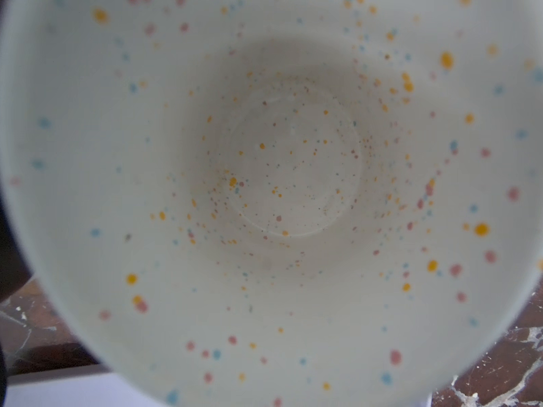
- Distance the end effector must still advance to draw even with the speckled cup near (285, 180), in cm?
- approximately 5.1 cm
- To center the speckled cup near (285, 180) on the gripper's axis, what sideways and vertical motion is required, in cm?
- left 0.3 cm, up 4.4 cm
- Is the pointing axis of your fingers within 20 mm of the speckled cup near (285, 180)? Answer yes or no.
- no
